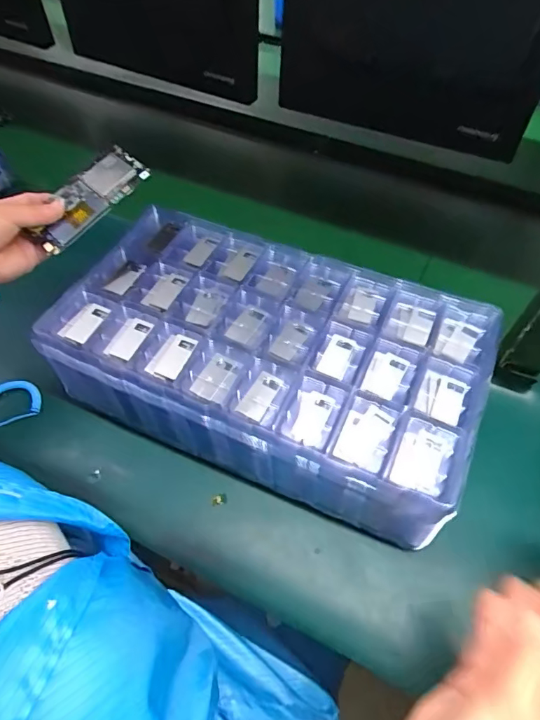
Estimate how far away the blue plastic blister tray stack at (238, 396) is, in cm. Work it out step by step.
Edges: (33, 324), (472, 454)
Real size: about 47.1 cm
Size in pixels = sqrt((472 - 33)^2 + (454 - 324)^2) = 458 px
Focal length: about 460 px
Depth = focal length * real size / size in pixels = 460 * 47.1 / 458 = 47.3 cm
